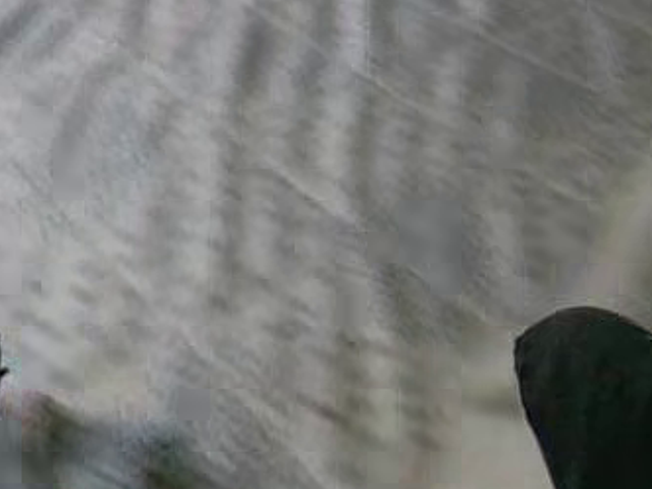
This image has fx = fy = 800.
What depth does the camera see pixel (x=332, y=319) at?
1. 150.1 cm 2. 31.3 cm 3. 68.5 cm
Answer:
2
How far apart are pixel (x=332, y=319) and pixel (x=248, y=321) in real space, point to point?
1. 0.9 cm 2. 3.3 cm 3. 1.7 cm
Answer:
2
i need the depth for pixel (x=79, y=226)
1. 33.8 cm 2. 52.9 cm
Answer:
1
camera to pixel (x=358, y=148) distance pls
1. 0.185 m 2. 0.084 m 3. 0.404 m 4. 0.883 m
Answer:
3
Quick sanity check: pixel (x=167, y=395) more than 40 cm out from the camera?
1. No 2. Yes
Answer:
1
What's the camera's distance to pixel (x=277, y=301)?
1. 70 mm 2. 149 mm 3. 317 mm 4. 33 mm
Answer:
3
